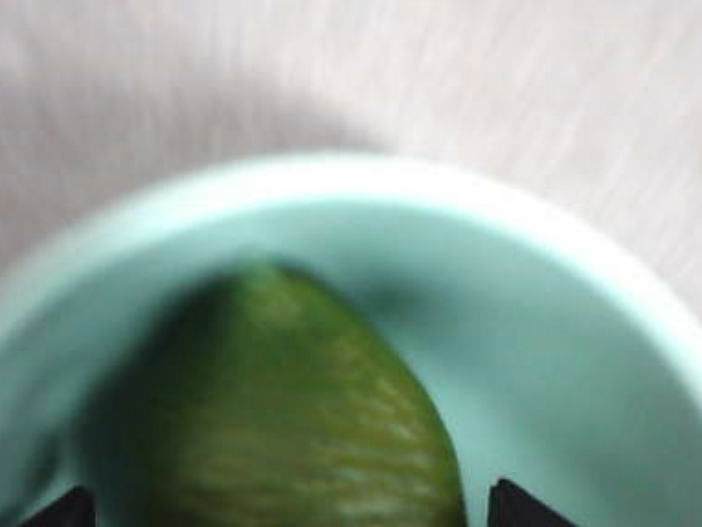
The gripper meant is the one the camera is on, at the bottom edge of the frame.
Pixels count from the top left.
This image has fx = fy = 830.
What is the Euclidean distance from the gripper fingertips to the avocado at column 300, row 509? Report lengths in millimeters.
19mm
